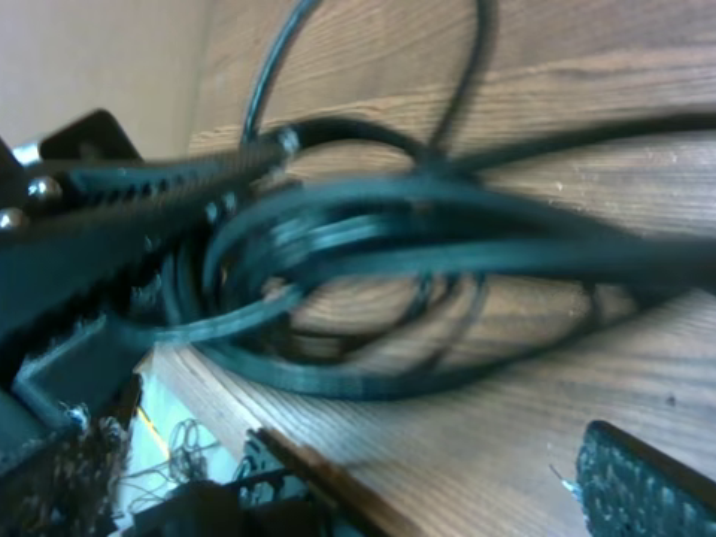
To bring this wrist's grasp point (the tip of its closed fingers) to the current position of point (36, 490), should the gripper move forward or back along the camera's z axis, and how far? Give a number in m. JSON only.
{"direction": "back", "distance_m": 0.024}

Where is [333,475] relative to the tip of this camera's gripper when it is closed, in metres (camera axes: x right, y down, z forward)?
(-0.022, 0.156, 0.352)

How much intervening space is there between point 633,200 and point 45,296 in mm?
286

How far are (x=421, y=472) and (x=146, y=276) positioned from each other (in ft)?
1.031

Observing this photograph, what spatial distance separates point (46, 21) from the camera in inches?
28.02

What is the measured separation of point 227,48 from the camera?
0.766 m

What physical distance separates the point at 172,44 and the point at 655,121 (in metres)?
0.799

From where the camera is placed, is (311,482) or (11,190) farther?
(311,482)

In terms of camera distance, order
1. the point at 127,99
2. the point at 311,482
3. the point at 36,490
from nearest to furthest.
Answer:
1. the point at 36,490
2. the point at 311,482
3. the point at 127,99

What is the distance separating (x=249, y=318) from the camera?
112 mm

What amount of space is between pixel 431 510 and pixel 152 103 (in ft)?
2.524

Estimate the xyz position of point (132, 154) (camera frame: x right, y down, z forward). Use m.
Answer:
(-0.093, -0.047, 0.196)

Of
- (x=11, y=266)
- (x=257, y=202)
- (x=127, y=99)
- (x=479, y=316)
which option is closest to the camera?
(x=11, y=266)

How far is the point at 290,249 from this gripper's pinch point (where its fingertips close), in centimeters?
4.4

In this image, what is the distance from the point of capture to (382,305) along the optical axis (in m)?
0.422

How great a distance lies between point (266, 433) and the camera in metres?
0.540

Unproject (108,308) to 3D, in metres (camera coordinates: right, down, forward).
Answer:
(-0.057, 0.009, 0.110)

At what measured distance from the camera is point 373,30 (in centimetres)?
47.9

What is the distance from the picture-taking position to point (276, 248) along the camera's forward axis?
112 millimetres

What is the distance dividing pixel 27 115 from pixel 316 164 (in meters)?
0.501

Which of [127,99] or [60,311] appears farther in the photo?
[127,99]

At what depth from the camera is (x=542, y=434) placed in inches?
11.84

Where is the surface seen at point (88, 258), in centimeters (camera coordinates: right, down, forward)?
(-5.6, -0.2, 10.0)

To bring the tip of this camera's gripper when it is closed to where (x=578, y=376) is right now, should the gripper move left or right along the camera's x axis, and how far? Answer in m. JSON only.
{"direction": "right", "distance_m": 0.132}

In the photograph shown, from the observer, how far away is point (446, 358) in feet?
1.191

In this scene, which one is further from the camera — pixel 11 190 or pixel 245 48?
pixel 245 48

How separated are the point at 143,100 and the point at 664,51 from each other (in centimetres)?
77.7
